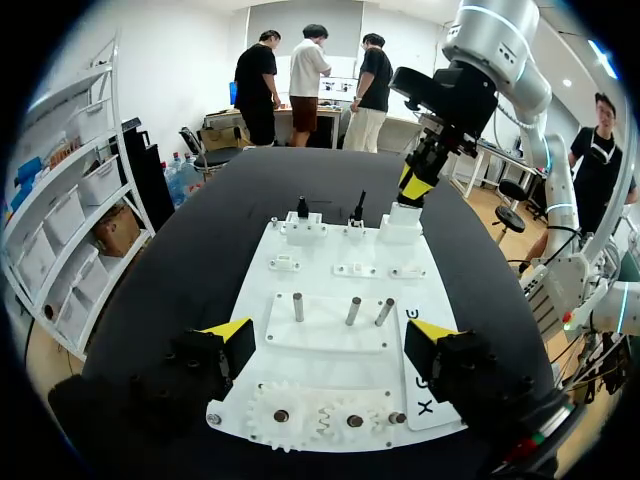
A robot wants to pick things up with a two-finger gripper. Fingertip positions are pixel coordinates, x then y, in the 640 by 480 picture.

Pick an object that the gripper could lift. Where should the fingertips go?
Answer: [[282, 280], [285, 250]]

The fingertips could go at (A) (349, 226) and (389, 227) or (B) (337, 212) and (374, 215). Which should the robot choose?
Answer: B

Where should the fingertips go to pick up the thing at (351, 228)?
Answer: [[337, 213], [374, 214]]

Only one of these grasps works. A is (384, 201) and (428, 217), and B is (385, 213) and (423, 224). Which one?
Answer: B

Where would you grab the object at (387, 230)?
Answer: [[378, 212], [427, 228]]

